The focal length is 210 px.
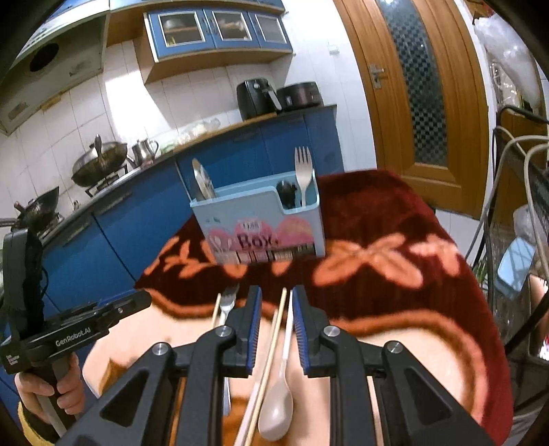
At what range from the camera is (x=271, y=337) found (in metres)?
0.207

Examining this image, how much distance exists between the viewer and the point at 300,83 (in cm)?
115.4

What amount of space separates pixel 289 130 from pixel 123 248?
1.031 m

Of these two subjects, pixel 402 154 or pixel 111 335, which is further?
pixel 402 154

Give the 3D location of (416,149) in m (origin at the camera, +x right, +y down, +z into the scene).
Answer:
(0.956, -0.602, 1.101)

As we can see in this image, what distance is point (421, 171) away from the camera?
3.788 feet

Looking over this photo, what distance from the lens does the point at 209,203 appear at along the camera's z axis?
291 mm

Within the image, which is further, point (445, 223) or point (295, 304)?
point (445, 223)

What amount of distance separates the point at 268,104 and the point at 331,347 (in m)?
1.381

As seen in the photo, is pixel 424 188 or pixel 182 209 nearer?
pixel 182 209

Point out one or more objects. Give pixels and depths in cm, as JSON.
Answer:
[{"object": "beige fork", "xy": [303, 171], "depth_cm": 29.4}, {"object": "light blue utensil box", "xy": [260, 226], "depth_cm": 29.0}, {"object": "metal utensil", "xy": [202, 185], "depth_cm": 33.4}, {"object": "beige spoon", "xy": [276, 411], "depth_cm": 13.0}, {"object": "chopstick", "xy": [271, 346], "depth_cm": 19.4}]

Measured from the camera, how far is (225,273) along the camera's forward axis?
31.6cm

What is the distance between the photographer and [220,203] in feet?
0.935

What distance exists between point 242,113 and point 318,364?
1.459 metres

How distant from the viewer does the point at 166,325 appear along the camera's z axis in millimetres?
256

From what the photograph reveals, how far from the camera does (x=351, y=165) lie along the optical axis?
1550 mm

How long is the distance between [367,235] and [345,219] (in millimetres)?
50

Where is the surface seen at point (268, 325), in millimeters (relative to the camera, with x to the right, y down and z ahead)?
(-7, 97, 221)
